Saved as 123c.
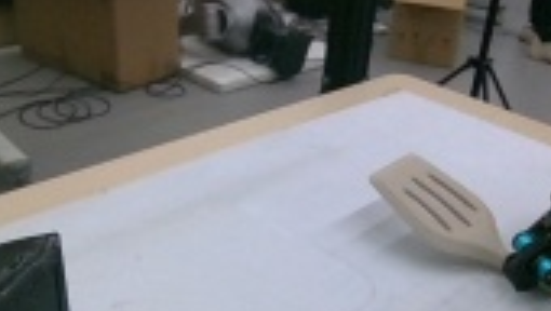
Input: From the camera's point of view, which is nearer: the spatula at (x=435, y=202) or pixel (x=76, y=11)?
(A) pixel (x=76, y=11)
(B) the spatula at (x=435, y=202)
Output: (B)
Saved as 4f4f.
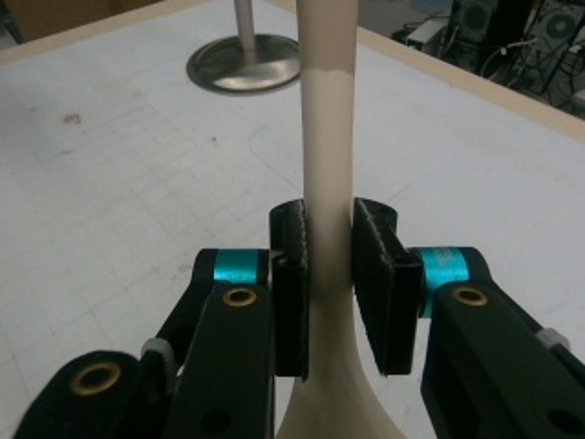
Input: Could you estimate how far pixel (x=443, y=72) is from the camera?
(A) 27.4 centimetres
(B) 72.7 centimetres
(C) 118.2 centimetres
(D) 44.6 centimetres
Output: (D)
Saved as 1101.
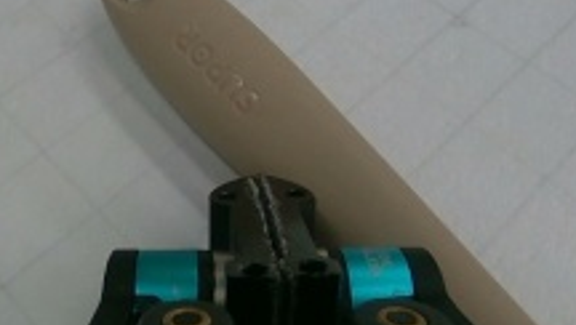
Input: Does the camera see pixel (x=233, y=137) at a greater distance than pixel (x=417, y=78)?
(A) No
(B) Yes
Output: (A)
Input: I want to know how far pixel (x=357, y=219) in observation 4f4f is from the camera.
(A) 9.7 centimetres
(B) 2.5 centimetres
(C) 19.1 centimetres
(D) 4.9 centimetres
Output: (A)
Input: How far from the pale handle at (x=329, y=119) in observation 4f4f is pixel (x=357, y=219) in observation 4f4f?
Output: 2.5 centimetres
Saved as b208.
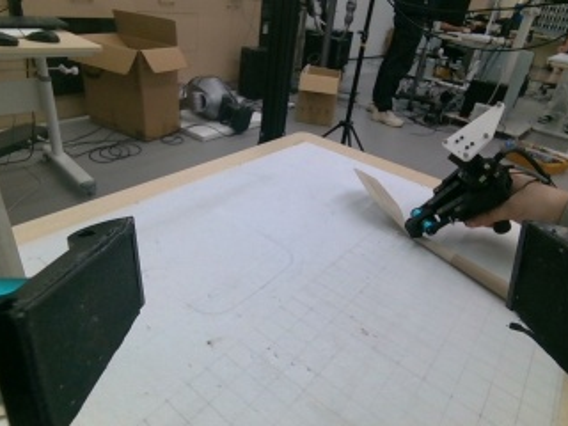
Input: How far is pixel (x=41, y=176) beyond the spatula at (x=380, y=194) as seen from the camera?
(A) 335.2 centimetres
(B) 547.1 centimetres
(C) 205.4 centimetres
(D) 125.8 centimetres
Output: (D)
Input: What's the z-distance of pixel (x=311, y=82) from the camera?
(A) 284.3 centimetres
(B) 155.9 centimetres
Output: (A)
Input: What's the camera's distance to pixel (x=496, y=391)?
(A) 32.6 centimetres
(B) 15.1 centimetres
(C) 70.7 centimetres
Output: (A)
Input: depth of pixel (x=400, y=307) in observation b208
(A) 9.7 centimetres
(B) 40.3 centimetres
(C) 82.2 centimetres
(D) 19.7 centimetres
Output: (B)
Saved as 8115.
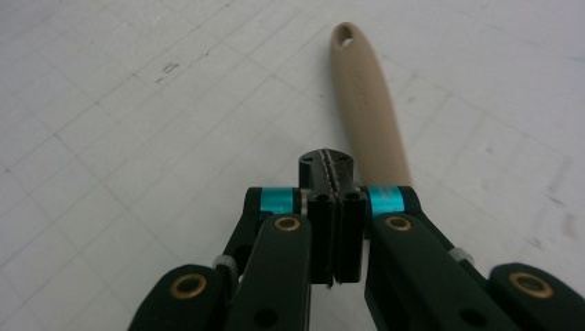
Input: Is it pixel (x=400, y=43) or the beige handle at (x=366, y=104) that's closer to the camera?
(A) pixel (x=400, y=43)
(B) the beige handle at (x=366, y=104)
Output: (B)
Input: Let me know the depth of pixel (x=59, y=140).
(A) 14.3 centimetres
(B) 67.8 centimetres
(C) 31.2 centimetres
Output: (A)
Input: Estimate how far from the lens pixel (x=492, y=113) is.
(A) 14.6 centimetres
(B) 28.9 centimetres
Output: (A)
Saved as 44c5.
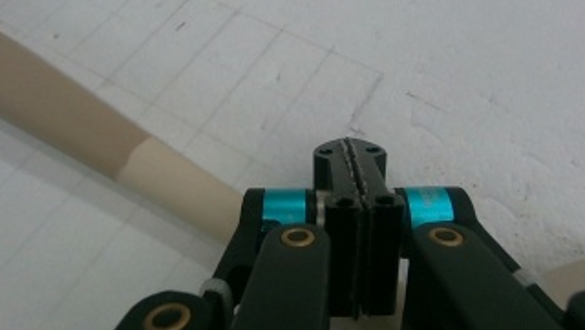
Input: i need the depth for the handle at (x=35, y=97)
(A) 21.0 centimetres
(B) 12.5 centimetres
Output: (B)
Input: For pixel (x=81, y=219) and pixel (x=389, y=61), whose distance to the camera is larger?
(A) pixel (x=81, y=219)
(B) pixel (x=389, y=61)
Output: (B)
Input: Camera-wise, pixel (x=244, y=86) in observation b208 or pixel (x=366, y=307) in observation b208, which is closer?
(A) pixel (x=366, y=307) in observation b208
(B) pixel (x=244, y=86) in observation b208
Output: (A)
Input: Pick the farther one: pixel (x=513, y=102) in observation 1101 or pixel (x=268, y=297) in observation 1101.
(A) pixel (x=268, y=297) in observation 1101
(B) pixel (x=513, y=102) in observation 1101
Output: (B)
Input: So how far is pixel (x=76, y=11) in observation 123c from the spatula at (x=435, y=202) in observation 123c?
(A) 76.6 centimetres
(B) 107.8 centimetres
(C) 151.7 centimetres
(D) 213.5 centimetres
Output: (D)
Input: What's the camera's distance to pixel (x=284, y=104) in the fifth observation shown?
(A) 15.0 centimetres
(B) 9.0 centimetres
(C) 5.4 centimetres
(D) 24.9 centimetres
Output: (A)
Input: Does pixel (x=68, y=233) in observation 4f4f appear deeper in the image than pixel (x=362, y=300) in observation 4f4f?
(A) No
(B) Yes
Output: (B)
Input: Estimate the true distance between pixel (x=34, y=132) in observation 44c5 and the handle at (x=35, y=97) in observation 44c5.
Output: 1.1 centimetres
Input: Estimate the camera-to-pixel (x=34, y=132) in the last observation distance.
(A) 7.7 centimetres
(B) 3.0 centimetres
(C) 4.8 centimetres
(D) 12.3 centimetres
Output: (D)
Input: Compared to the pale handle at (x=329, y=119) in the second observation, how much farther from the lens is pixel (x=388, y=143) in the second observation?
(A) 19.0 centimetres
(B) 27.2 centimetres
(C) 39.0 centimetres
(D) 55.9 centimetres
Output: (B)
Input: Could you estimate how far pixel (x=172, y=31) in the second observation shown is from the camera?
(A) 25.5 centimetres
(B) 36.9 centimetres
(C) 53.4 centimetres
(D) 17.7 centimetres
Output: (C)
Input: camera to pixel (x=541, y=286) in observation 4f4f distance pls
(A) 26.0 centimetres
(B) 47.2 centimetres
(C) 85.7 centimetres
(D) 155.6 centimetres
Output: (A)
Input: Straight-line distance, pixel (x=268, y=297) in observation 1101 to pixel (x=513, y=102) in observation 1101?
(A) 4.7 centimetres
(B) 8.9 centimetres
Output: (B)
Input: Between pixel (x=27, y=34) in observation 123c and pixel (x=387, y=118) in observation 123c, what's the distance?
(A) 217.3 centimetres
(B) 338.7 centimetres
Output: (A)
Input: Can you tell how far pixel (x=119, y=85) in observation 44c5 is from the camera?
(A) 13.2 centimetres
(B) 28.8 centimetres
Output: (A)
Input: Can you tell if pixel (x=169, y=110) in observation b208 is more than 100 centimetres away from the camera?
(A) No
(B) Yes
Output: (B)
